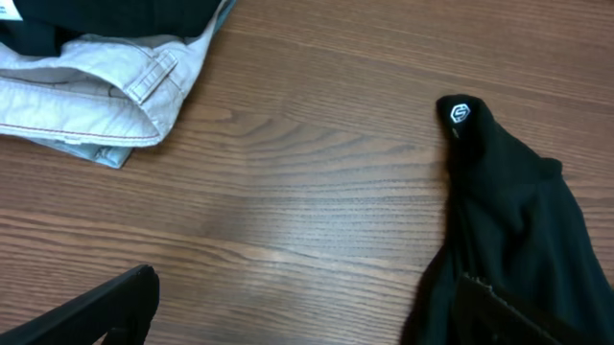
Q: If the camera pans left, will the black cloth @ (59, 19) drift toward the middle of the frame?
A: yes
Q: Pushing it away from the image centre, which direction does the black garment @ (516, 244) go: right or left?
A: right
